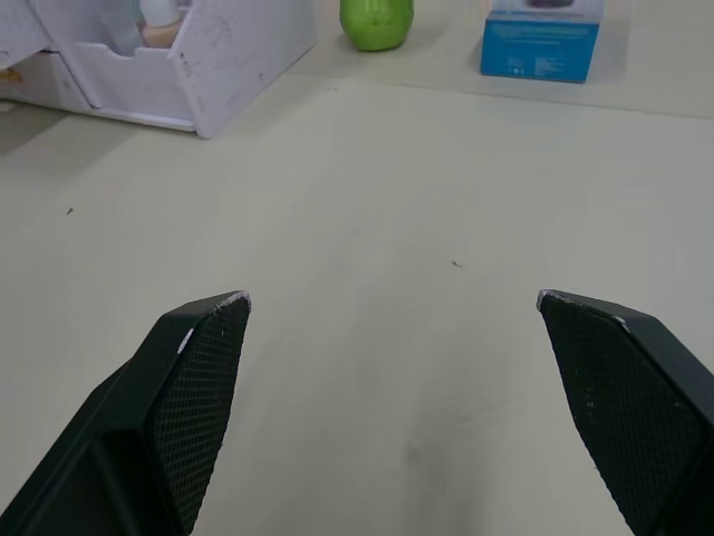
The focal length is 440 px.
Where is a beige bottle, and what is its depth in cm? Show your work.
Position in the image: (160, 21)
Edges: (145, 24), (181, 24)
Apparent size = 181 − 145 = 36 px
Real size ≈ 2.7 cm
Distance from the camera = focal length × real size / apparent size = 440 × 2.7 / 36 = 33.0 cm
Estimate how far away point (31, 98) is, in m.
0.392
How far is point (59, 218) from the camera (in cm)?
29.0
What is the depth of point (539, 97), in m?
0.334
